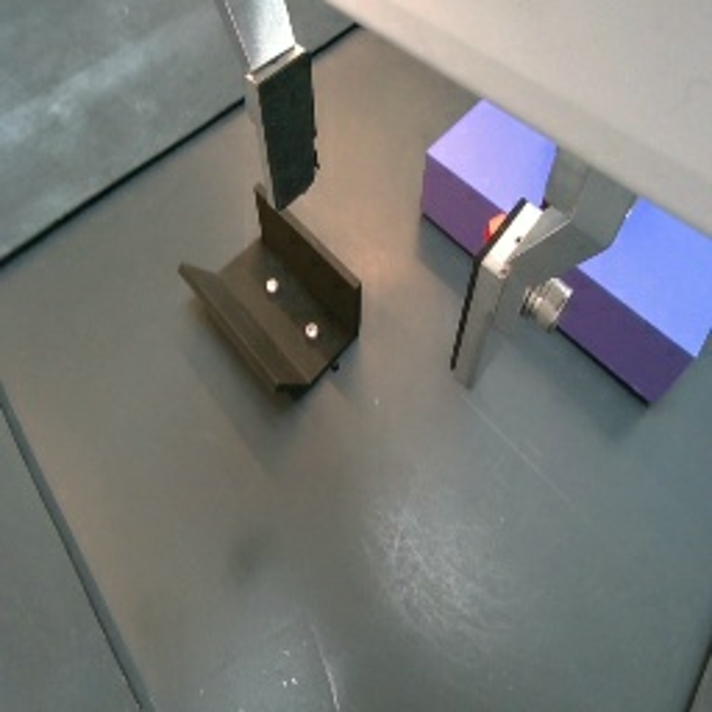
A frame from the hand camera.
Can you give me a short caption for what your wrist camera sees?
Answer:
Gripper above a dark bracket and a purple block
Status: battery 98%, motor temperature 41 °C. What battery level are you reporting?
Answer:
My battery is at 98%.
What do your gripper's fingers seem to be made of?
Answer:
They look like silvery metal with dark pads on them.
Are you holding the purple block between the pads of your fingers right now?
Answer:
No, nothing is gripped between the pads of my fingers.
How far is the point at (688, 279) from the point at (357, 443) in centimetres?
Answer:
Roughly 25.5 centimetres.
